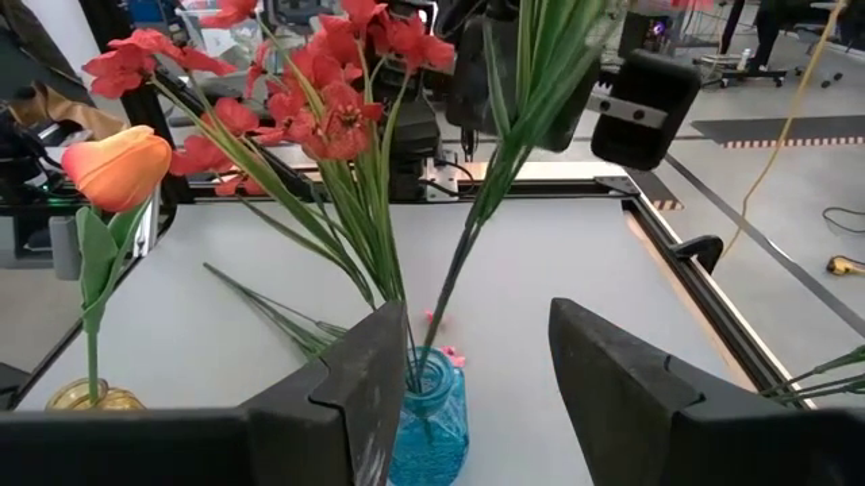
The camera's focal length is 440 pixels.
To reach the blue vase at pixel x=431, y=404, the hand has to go left.
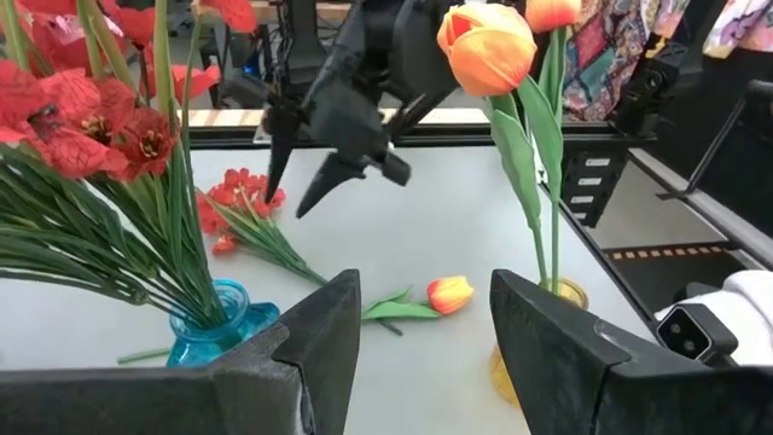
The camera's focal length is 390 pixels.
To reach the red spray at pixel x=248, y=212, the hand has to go left.
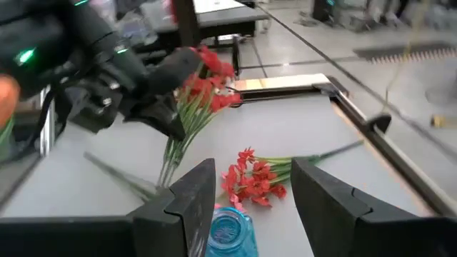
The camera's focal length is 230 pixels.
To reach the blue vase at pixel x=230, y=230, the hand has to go left.
